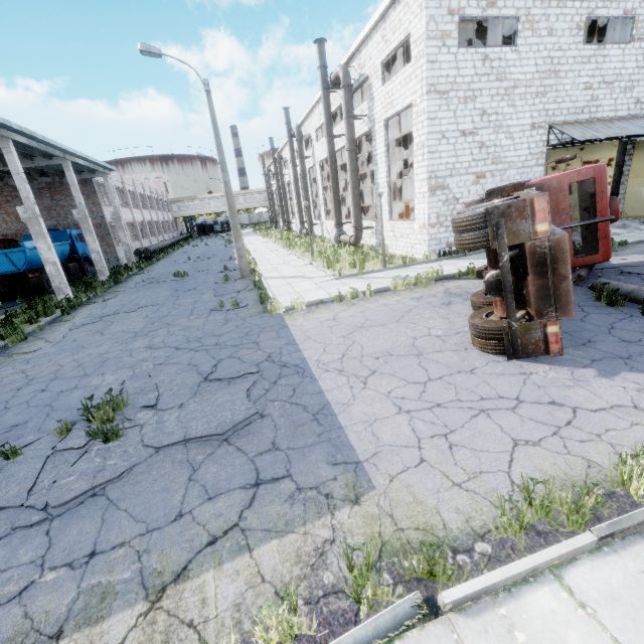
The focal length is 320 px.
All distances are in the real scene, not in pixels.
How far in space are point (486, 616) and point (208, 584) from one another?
2.34 m

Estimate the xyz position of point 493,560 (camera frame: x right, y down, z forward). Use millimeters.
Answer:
(1506, 2098, 2826)

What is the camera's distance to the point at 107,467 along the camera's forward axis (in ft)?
14.8

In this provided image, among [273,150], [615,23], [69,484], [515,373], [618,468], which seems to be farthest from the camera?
[273,150]

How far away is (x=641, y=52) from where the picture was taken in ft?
50.3

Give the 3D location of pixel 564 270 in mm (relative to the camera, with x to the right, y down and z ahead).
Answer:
(3896, -834, 5184)

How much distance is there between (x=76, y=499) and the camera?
13.4 ft

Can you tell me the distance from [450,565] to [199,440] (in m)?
3.69

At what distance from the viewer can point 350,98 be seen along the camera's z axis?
18.2 meters

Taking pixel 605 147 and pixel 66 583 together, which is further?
pixel 605 147

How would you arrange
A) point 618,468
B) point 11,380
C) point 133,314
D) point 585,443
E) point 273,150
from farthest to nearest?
point 273,150
point 133,314
point 11,380
point 585,443
point 618,468

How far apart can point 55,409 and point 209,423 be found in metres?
3.65

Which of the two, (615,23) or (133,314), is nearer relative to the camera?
(133,314)

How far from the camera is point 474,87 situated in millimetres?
13742

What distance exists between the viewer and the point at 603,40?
2091 centimetres

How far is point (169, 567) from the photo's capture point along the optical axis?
3.13 metres

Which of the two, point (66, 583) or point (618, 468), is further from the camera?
point (618, 468)

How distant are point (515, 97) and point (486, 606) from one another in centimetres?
1854

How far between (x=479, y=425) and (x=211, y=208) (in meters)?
69.0

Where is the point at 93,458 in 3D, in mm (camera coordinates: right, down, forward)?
(-3355, 1998, 4719)

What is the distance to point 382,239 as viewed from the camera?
14.6 meters

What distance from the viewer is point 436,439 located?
14.1 ft

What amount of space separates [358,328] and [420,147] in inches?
417
